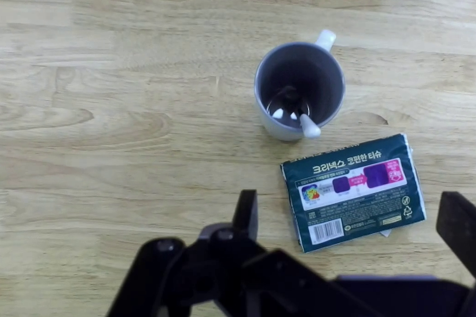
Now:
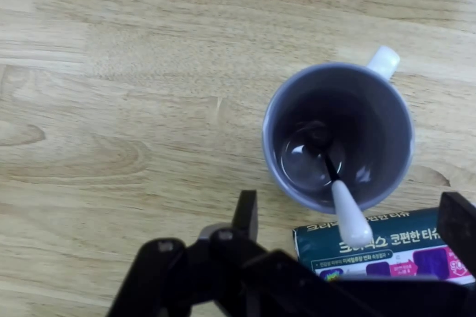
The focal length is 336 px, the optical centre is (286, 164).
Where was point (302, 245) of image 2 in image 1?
[287, 171]
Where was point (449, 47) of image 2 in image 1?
[379, 25]
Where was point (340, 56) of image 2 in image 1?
[301, 38]
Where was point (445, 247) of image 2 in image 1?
[384, 163]
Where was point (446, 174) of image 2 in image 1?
[384, 116]
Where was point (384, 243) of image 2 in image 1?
[343, 164]
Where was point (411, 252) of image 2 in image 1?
[362, 168]
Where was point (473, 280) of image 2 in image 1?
[404, 183]
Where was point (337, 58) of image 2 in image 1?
[299, 40]
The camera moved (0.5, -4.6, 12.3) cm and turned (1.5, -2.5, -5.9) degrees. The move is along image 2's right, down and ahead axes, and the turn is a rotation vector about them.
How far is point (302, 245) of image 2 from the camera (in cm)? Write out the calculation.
Same point in image 1: (287, 171)
Lens distortion: small
With the camera's turn undone = (287, 171) rotated by (-1.5, 2.5, 5.9) degrees = (300, 181)
Parallax in y = 181 − 245 = -64 px
Pixels from centre = 181 − 164 = 17 px
Depth = (focal length × move down − pixels from centre × move ahead) / parallax = (336 × (-4.6) − 17 × 12.3) / (-64) = (-1545.6 − 209.1) / (-64) = -1754.7 / (-64) = 27.4 cm
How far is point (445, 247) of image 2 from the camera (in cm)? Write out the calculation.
Same point in image 1: (384, 163)
Lens distortion: small
With the camera's turn undone = (384, 163) rotated by (-1.5, 2.5, 5.9) degrees = (399, 183)
Parallax in y = 183 − 247 = -64 px
Pixels from centre = 183 − 164 = 19 px
Depth = (focal length × move down − pixels from centre × move ahead) / parallax = (336 × (-4.6) − 19 × 12.3) / (-64) = (-1545.6 − 233.7) / (-64) = -1779.3 / (-64) = 27.8 cm
